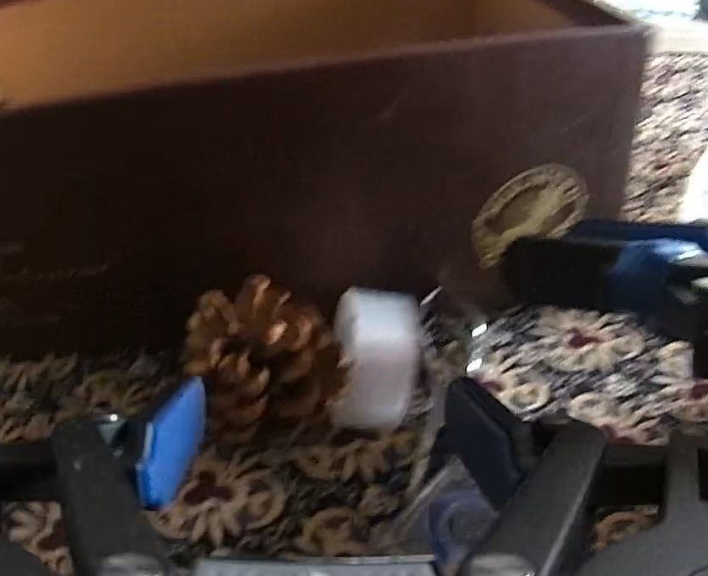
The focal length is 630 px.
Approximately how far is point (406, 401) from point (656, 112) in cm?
34.8

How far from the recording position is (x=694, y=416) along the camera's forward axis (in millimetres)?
212

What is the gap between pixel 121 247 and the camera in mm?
195

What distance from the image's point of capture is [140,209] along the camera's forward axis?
18.6 cm

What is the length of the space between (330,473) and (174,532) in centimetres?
5.4

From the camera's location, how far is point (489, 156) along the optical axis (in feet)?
0.68

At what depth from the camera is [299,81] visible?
17.0 centimetres

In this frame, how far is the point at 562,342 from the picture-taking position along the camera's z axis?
246 mm

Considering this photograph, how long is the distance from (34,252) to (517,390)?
0.18m

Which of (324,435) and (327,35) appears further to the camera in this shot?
(327,35)

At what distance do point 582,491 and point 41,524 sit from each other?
6.82 inches

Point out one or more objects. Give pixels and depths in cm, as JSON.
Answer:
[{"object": "pine cone", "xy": [266, 350], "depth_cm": 19.0}, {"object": "white cylinder", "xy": [380, 371], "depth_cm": 19.1}, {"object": "open brown cardboard box", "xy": [215, 147], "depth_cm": 17.7}]

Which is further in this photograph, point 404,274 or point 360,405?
point 404,274

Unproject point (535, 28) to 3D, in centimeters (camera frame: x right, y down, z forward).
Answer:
(9.1, -12.6, 28.2)

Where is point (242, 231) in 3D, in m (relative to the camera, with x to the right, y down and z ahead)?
(-0.036, -0.018, 0.202)

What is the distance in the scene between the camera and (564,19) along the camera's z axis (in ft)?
0.83

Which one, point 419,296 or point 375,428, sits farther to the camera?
point 419,296

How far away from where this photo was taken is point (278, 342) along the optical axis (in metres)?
0.19
